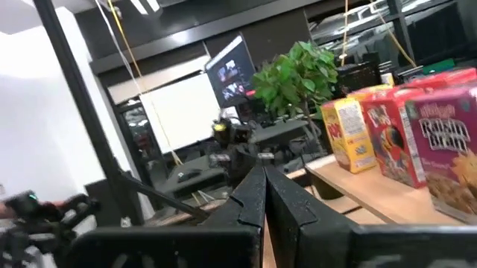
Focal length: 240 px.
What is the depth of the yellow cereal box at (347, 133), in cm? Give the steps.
True size ≈ 12.8 cm
Edge pixels: (337, 99), (359, 171)
Size in pixels = sqrt((359 - 337)^2 + (171 - 99)^2) = 75 px
Depth = focal length * true size / size in pixels = 240 * 12.8 / 75 = 41.0 cm
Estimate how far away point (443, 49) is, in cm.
381.5
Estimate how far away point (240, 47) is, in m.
1.230
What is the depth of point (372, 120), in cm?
35.1
